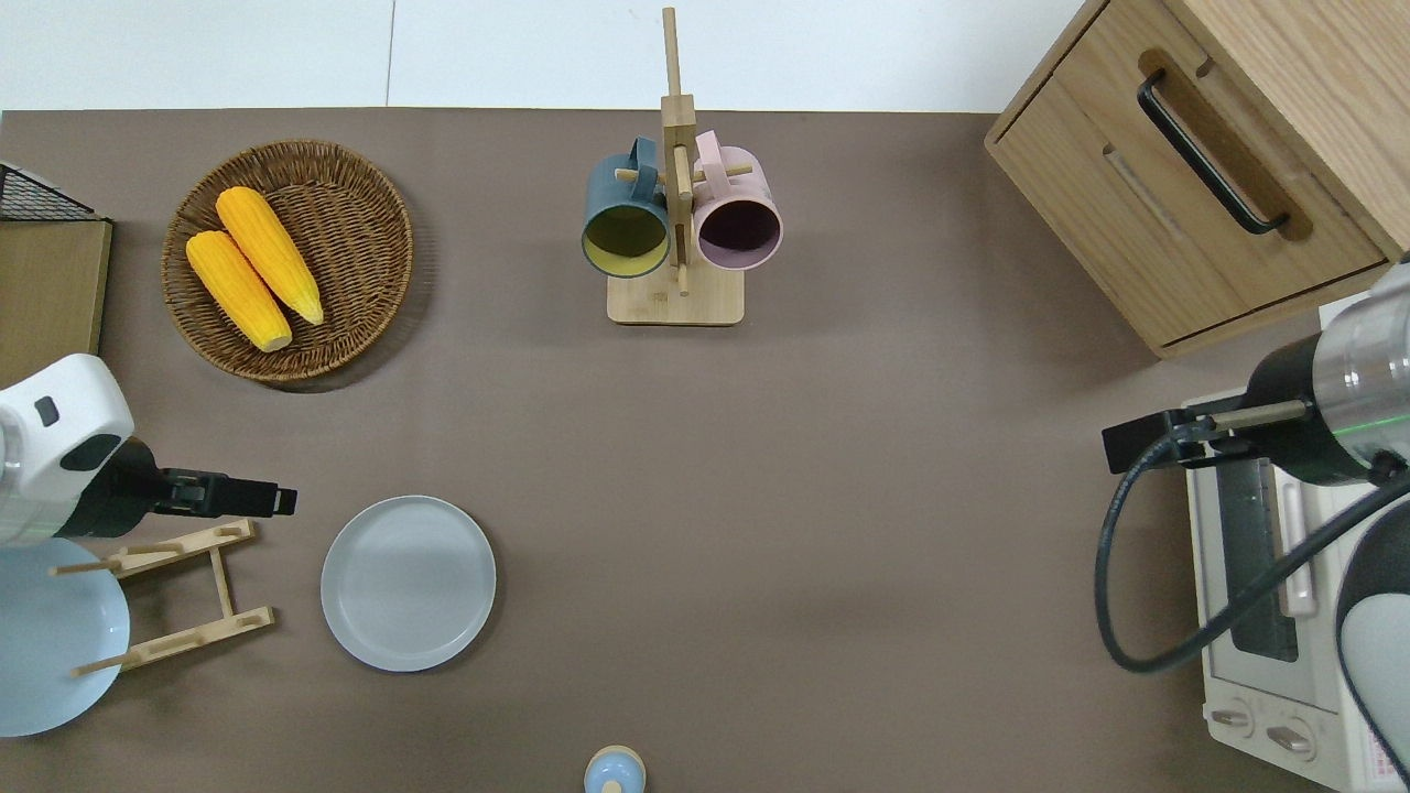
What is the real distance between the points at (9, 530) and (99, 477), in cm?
5.5
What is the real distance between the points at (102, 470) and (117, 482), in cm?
1.2
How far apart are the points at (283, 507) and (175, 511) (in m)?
0.074
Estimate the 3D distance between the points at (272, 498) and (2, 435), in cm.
17.2
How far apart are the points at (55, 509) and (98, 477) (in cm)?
3.2
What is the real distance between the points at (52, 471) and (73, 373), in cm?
6.1
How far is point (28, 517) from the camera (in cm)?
45.8
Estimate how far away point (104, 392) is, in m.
0.469
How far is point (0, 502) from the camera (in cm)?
44.1
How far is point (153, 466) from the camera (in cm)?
53.7
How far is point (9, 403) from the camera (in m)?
0.463
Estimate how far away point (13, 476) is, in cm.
44.4
